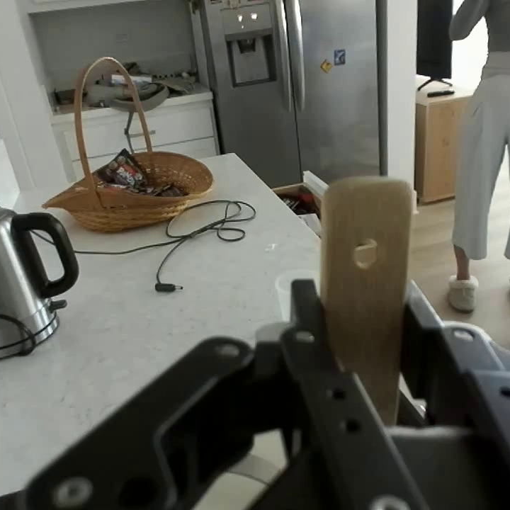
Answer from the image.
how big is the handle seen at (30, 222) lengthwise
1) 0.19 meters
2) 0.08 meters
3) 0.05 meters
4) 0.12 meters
4
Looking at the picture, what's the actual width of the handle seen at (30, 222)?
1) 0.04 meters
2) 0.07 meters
2
